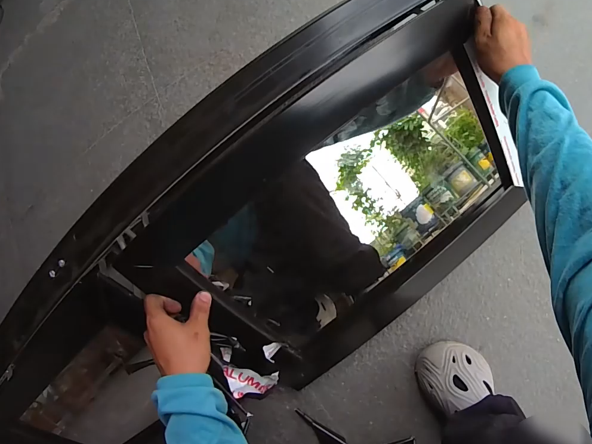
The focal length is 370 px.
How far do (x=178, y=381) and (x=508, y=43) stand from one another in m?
0.511

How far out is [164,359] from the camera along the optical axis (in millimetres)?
369

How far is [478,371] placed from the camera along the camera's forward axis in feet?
1.754

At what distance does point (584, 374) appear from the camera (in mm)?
180

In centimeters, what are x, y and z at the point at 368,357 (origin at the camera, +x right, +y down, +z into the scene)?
(11.9, 24.1, 61.3)

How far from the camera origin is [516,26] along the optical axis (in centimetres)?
32.2

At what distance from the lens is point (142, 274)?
0.425 m

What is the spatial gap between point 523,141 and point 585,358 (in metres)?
0.220

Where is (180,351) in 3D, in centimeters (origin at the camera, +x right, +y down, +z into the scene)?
(-13.1, 14.0, 37.2)

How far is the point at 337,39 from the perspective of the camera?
0.934 ft

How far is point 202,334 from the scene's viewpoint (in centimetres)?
39.6

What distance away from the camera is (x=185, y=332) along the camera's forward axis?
385 millimetres

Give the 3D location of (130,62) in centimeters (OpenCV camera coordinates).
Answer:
(-42.2, -36.8, 77.3)

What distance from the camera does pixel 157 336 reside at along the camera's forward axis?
0.379 m
